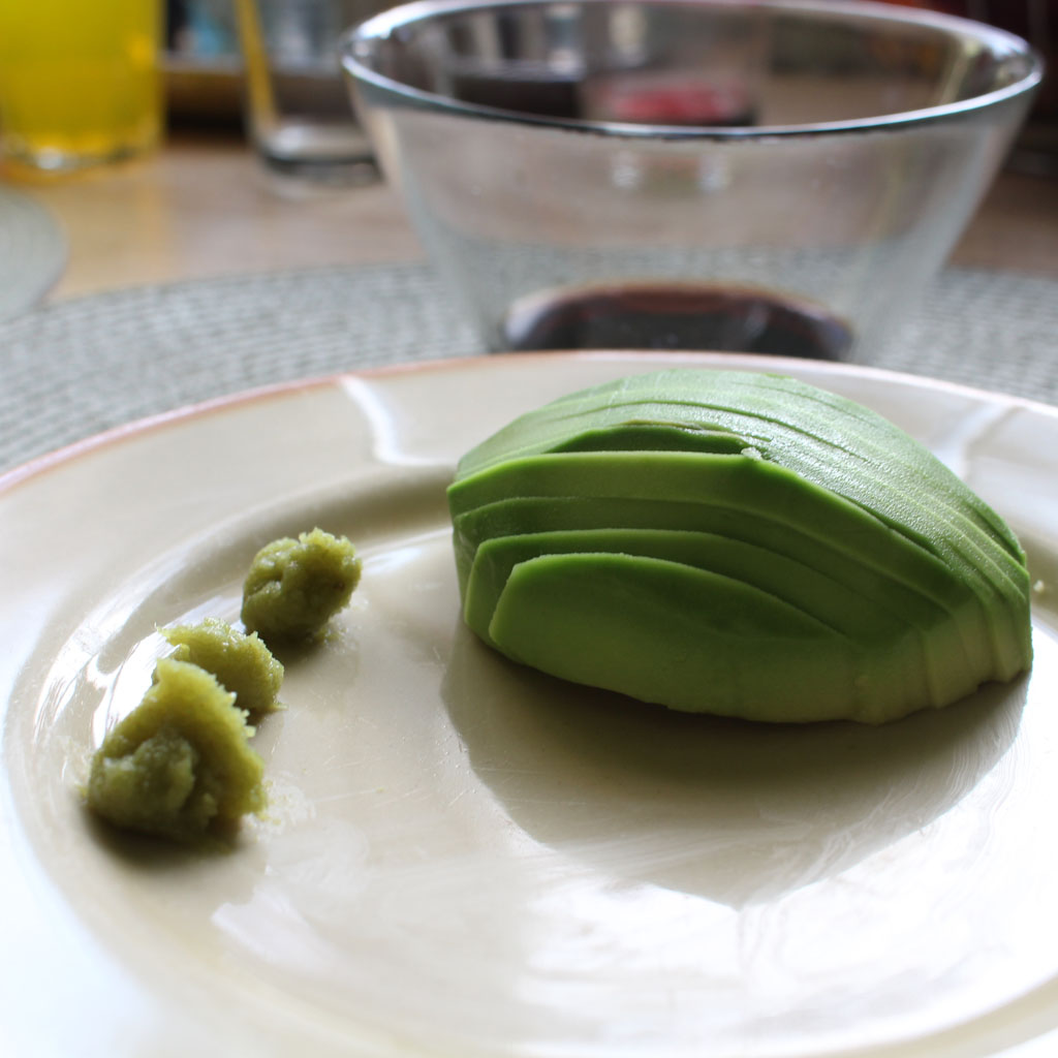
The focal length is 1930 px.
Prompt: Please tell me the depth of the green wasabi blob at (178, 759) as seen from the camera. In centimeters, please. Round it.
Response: About 26 cm.

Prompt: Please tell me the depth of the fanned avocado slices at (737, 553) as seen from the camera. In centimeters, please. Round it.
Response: About 29 cm.

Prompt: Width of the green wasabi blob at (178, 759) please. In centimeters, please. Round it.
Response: About 2 cm.

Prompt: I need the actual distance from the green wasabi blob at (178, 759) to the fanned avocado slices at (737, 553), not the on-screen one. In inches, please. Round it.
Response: About 3 in.

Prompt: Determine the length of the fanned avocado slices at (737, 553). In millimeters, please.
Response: About 88 mm.

